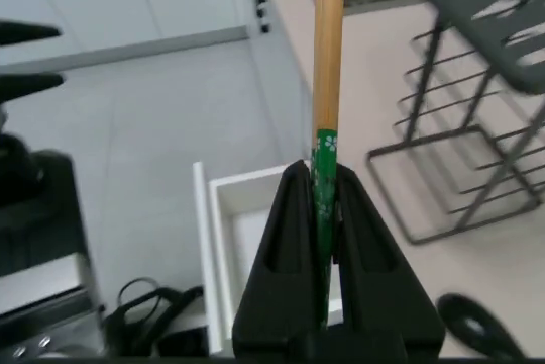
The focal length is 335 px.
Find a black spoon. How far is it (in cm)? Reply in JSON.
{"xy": [472, 318], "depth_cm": 26.6}
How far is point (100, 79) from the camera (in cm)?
167.2
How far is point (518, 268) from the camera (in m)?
0.300
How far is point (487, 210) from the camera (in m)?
0.330
